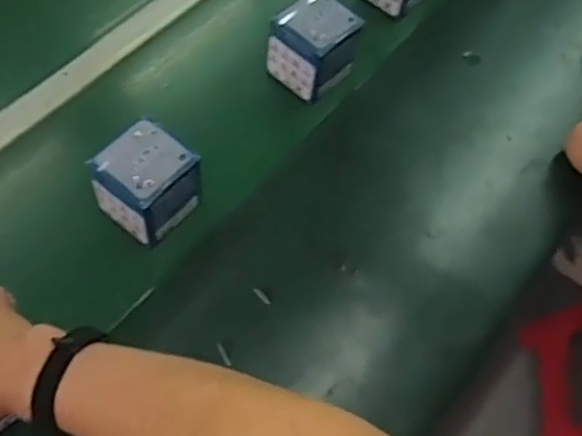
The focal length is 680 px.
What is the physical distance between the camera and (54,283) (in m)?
0.75

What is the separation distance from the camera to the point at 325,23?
0.81m

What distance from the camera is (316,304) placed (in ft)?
2.37

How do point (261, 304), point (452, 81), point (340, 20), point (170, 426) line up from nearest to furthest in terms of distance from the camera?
1. point (170, 426)
2. point (261, 304)
3. point (340, 20)
4. point (452, 81)

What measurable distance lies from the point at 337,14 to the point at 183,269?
1.158 feet

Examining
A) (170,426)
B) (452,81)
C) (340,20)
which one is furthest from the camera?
(452,81)

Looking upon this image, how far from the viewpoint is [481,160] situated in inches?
33.76

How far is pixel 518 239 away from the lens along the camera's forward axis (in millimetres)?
819

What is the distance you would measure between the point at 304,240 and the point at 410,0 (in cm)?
40.4

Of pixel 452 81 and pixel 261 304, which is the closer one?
pixel 261 304

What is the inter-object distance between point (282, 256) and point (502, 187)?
0.30 m

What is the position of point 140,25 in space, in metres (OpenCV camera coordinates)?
(-0.211, -0.270, 0.943)

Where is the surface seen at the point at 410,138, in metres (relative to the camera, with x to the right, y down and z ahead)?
(0.152, -0.101, 0.865)

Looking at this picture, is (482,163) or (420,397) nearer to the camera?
(420,397)

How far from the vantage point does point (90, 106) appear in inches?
32.80

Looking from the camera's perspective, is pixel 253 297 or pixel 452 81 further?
pixel 452 81

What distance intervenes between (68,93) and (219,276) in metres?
0.32

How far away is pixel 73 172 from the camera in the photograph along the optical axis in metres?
0.79

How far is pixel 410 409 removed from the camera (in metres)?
0.71

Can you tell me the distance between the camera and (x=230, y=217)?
2.458 feet

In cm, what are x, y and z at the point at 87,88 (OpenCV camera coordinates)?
(-25.9, -16.4, 85.9)

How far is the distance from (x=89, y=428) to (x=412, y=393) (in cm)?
40.1

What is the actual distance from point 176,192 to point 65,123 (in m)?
0.21
